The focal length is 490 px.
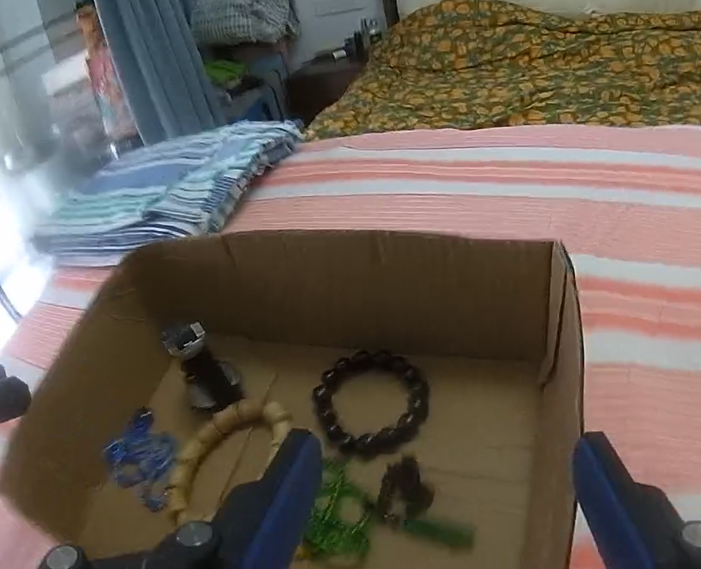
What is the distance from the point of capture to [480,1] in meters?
1.629

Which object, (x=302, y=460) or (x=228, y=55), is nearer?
(x=302, y=460)

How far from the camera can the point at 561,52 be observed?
1524 millimetres

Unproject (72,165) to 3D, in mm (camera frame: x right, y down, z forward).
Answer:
(-1591, -663, 2367)

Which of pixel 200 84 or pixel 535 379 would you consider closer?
pixel 535 379

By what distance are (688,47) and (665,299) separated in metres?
1.705

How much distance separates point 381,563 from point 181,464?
0.134 metres

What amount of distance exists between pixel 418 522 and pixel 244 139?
1.631 feet

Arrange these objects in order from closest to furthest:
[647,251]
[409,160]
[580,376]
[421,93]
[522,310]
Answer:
[580,376], [522,310], [647,251], [409,160], [421,93]

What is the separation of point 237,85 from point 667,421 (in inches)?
84.64

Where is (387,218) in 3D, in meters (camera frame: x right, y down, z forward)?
(0.033, -0.059, 0.437)

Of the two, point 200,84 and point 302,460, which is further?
point 200,84

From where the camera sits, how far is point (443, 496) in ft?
0.731

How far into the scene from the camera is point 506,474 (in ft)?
0.728

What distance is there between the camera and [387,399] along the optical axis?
279 mm

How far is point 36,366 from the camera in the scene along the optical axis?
1.366 feet

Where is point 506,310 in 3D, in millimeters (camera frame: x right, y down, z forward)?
(83, 14, 250)

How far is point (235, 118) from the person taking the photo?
195.8cm

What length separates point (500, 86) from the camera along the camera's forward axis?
1.447 metres

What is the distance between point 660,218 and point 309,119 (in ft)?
7.058

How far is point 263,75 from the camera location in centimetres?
212.7

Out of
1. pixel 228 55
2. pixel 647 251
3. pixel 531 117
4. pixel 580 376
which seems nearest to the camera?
pixel 580 376

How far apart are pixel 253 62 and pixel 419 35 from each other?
2.679ft
